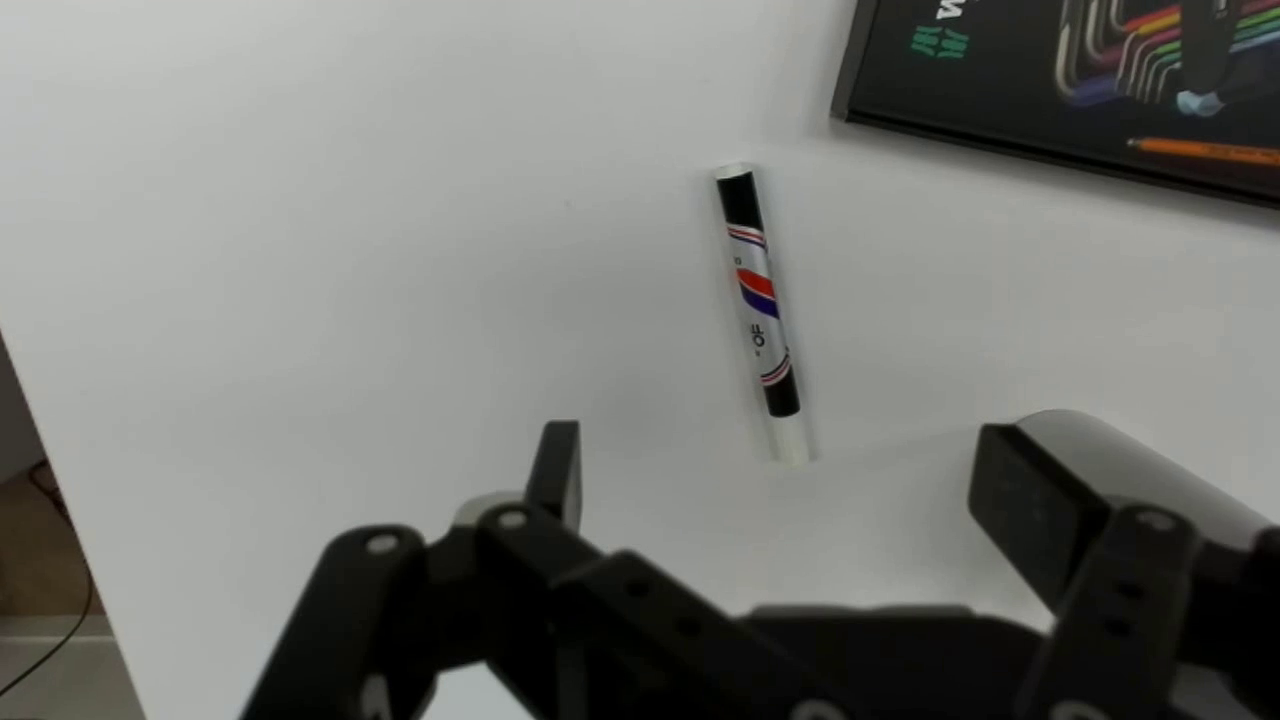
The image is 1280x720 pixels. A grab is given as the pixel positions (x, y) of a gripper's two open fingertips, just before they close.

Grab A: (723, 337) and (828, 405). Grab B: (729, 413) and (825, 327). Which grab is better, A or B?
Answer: B

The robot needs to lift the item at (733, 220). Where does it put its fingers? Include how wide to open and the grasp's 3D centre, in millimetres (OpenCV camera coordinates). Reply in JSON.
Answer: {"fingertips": [[724, 335], [807, 316]], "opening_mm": 39, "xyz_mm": [58, -18, 345]}

